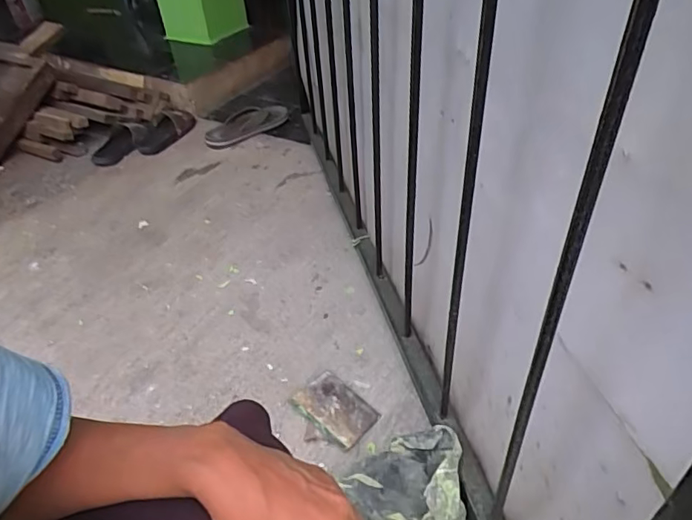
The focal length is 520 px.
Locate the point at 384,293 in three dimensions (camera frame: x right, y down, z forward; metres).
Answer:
(0.067, 0.057, 0.890)

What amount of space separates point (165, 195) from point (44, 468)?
1102 mm

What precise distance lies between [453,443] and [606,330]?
1.059 ft

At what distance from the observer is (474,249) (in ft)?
1.914

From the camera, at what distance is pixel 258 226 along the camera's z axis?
1.206 meters

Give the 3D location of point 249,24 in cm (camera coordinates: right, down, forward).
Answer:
(-37.6, -91.2, 201.3)

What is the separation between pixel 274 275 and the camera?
1.078m

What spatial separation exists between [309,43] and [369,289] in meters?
0.630

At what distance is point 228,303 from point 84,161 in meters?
0.823

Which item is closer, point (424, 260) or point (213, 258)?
point (424, 260)

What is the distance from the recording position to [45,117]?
1585 mm

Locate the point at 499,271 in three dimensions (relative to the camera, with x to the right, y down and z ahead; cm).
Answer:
(17.2, 1.3, 58.1)

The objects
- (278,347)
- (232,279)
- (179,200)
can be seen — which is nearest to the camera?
(278,347)

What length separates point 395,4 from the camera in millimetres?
690

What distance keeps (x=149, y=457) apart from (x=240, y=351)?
0.602 m

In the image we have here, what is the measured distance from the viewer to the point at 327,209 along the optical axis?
1.225m

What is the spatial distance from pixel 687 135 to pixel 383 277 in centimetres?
63.1

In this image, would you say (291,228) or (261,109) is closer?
(291,228)

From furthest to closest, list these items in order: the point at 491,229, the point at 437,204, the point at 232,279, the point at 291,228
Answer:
the point at 291,228, the point at 232,279, the point at 437,204, the point at 491,229

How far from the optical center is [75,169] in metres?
1.509

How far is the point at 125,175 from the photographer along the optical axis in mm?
1457

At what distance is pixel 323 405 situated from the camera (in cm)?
80.3

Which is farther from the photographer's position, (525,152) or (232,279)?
(232,279)
